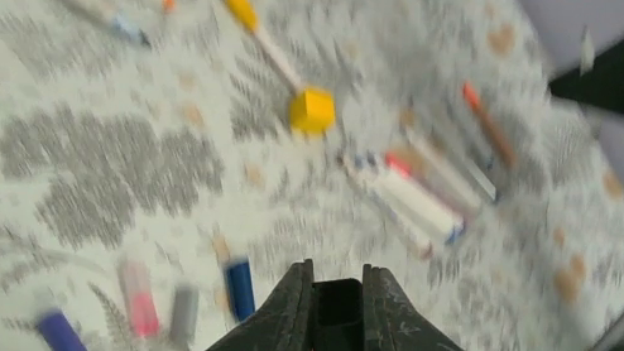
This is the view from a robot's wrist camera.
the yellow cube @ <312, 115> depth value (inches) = 16.0
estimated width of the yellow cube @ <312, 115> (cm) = 3.4
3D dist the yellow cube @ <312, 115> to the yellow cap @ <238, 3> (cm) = 11.1
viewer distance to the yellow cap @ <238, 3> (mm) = 424
